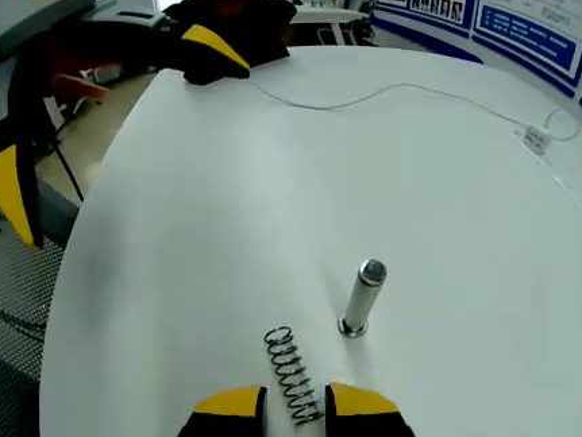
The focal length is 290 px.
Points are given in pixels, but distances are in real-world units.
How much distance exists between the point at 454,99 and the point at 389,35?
13.001ft

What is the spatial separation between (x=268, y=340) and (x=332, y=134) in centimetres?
22.7

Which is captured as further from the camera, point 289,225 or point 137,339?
point 289,225

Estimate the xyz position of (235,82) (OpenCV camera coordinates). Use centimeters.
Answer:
(-9.4, -23.3, 44.0)

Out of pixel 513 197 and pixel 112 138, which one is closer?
pixel 513 197

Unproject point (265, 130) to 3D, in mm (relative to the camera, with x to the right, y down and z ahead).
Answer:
(-29, -100, 309)

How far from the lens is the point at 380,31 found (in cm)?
349.8

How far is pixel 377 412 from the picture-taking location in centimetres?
7.0

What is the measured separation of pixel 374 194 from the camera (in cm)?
22.7

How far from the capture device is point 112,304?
0.164 m

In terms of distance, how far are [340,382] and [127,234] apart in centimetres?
19.6

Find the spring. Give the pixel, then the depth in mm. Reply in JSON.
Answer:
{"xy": [291, 371], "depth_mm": 132}

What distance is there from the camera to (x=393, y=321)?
0.151m

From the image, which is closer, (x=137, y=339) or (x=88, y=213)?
(x=137, y=339)

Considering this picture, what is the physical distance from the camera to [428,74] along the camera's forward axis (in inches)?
19.49

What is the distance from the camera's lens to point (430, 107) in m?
0.363

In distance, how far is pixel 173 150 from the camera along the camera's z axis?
0.295 m

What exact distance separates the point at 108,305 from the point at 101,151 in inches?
94.57
